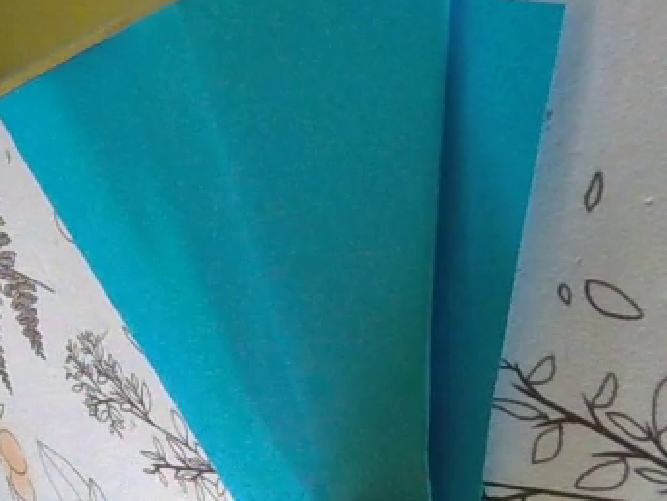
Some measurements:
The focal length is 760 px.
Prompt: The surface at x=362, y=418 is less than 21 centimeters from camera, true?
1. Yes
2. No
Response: 1. Yes

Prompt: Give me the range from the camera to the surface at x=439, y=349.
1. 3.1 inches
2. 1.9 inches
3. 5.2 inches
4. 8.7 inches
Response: 1. 3.1 inches

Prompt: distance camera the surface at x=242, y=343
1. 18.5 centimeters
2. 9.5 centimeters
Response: 2. 9.5 centimeters

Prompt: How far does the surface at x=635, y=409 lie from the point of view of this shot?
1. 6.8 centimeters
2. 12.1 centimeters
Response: 1. 6.8 centimeters

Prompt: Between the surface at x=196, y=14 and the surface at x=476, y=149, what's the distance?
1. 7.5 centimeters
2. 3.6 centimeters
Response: 2. 3.6 centimeters

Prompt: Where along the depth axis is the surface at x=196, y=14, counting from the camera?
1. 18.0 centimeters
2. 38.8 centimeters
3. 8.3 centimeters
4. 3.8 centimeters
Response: 3. 8.3 centimeters

